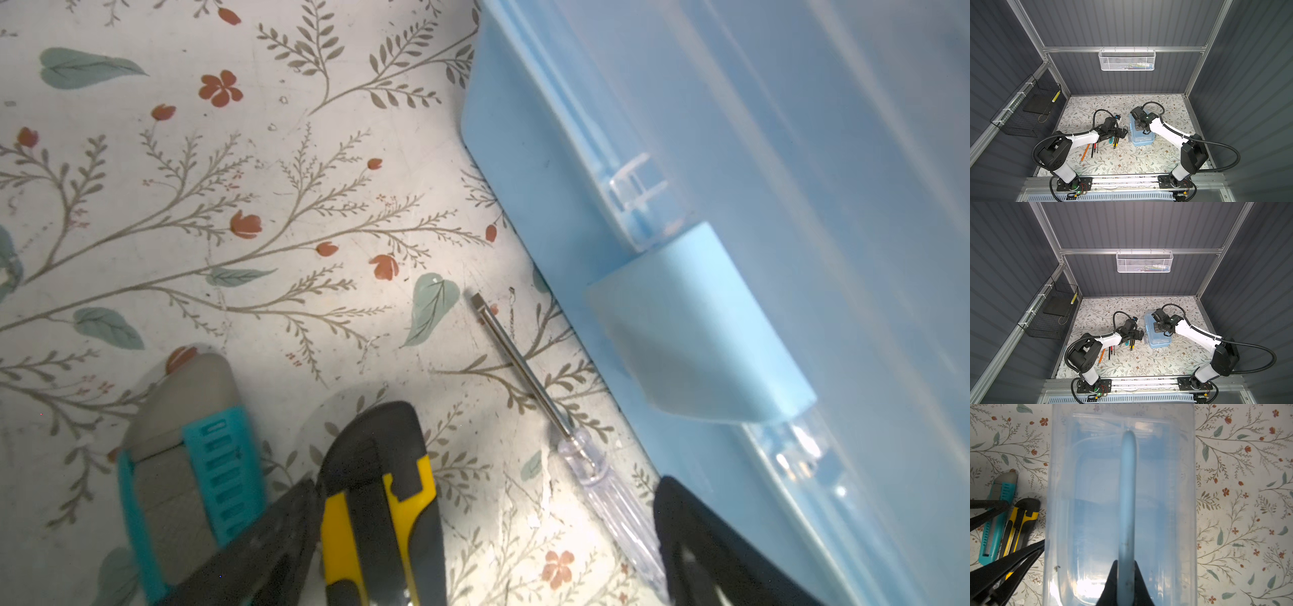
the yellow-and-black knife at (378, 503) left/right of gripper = left
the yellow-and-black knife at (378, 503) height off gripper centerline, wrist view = down: 19 mm
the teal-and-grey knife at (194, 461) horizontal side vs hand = left
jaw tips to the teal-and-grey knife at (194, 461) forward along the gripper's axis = 14 mm
